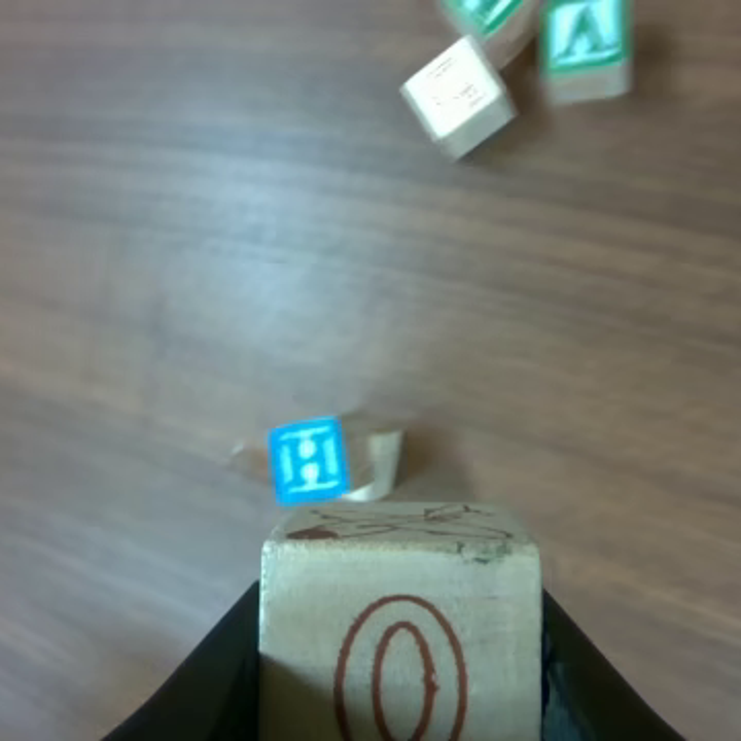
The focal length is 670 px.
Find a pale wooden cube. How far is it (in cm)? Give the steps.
Pixel: (400, 583)
Edges: (260, 621), (540, 621)
Apparent span = 540 - 260 = 280 px
Real span: about 3.2 cm
Depth = focal length * real span / apparent span = 670 * 3.2 / 280 = 7.7 cm
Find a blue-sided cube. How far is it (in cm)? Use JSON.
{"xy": [309, 460], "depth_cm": 25.3}
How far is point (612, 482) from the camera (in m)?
0.276
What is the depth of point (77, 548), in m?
0.368
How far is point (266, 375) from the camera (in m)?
0.330
